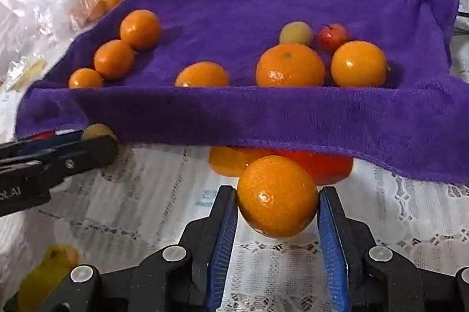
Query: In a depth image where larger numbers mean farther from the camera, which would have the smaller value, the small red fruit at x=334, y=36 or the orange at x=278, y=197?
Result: the orange
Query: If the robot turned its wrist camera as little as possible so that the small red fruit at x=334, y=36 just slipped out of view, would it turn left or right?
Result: left
